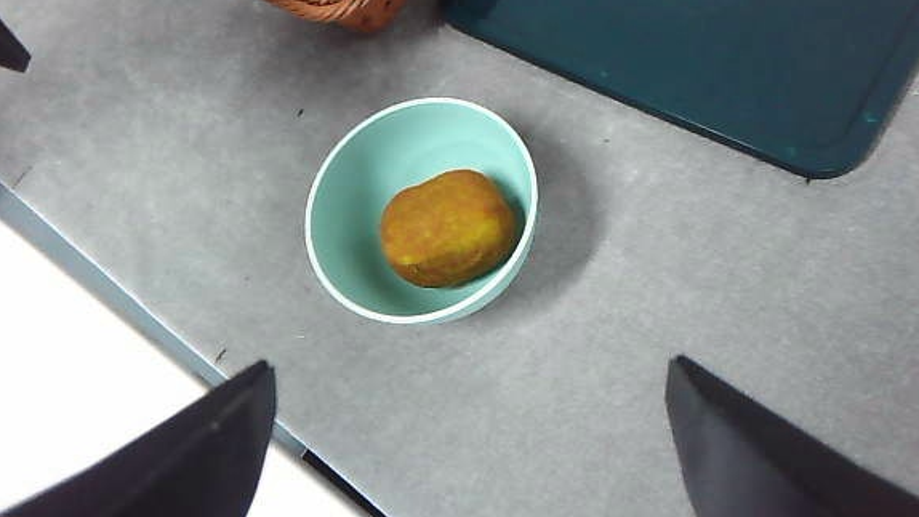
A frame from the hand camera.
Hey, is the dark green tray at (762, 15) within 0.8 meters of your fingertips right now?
yep
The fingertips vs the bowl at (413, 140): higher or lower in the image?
lower
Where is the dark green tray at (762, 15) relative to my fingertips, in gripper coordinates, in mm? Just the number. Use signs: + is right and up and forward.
[161, 27, 309]
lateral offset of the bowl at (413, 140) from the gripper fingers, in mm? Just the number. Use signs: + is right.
-31
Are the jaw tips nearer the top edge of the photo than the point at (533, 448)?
yep
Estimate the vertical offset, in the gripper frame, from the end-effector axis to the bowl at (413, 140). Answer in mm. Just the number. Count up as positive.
-35
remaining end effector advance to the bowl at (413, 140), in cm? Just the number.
27.8
